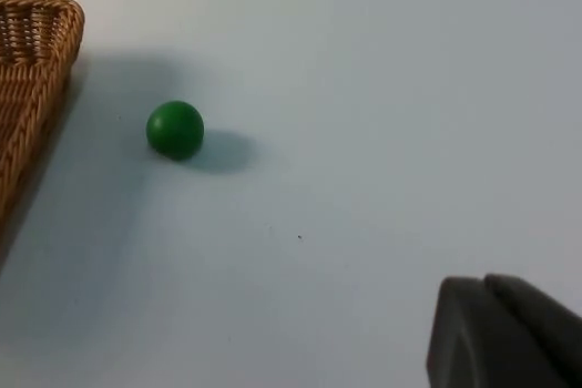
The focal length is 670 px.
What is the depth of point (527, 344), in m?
0.094
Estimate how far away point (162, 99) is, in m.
0.570
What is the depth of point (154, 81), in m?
0.586
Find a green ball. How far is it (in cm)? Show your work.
Pixel: (174, 126)
Edge pixels: (175, 101), (175, 159)
Apparent size = 159 - 101 = 58 px
Physical size ≈ 4.4 cm
Depth = focal length · physical size / apparent size = 670 · 4.4 / 58 = 50.8 cm
